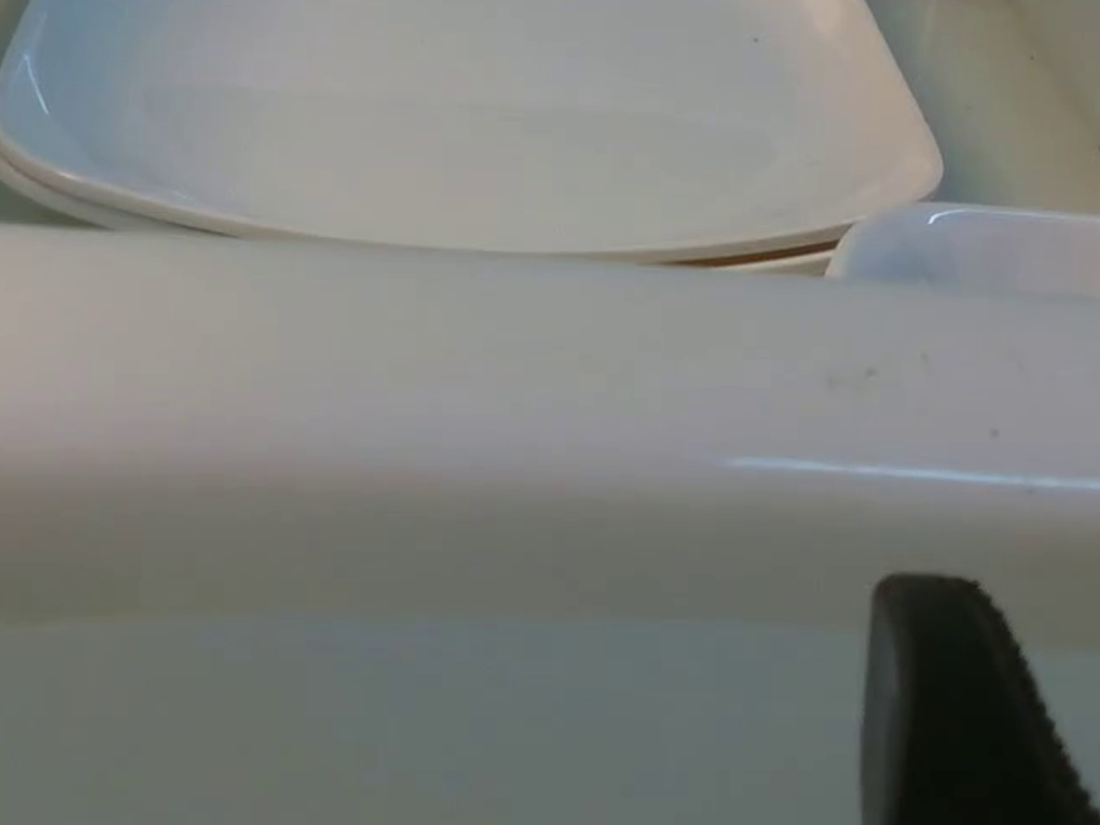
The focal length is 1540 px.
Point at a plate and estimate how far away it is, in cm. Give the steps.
Location: (366, 45)
Edges: (24, 16), (900, 77)
Apparent size = sqrt((900 - 24)^2 + (77 - 16)^2) = 878 px
Actual size ≈ 22.5 cm
Depth = focal length * actual size / apparent size = 1540 * 22.5 / 878 = 39.5 cm
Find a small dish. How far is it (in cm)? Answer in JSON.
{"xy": [950, 245], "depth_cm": 30.8}
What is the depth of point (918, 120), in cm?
38.3
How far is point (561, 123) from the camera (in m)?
0.41
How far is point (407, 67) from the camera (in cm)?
41.7
